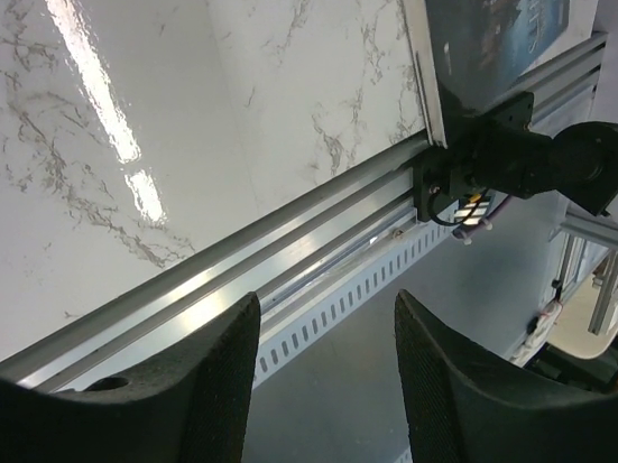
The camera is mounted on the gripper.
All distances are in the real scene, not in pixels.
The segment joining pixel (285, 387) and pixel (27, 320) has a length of 21.7 cm.
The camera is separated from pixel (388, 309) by 44.7 cm.
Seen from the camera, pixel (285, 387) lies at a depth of 38.1 cm.
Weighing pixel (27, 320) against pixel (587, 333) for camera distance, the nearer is pixel (27, 320).
